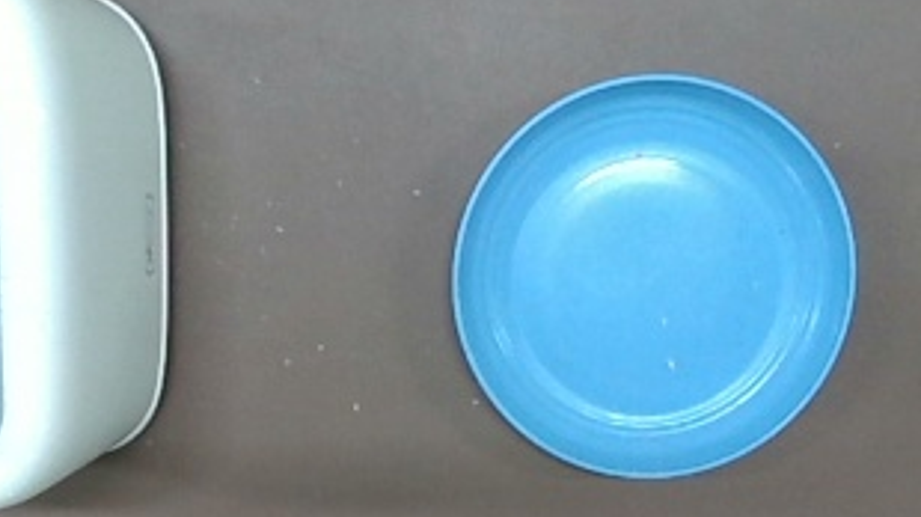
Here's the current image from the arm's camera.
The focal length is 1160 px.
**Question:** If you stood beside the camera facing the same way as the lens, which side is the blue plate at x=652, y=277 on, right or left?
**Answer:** right

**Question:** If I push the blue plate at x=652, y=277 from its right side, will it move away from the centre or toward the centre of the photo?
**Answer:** toward the centre

